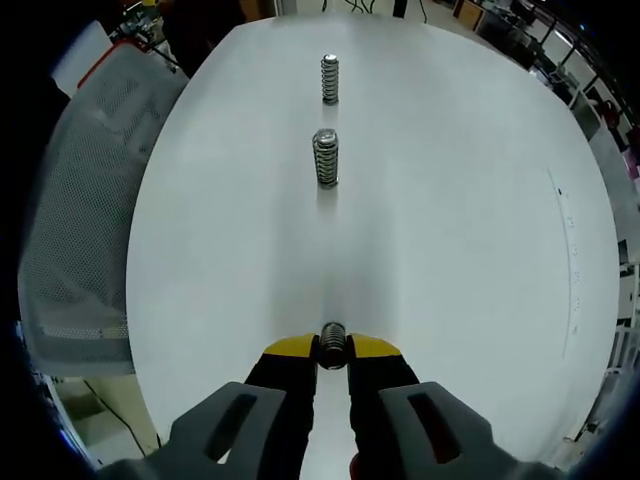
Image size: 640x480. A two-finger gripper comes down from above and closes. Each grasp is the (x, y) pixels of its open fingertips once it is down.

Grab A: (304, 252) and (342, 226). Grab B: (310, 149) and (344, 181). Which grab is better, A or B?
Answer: B

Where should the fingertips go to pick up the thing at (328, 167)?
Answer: [[299, 165], [353, 163]]

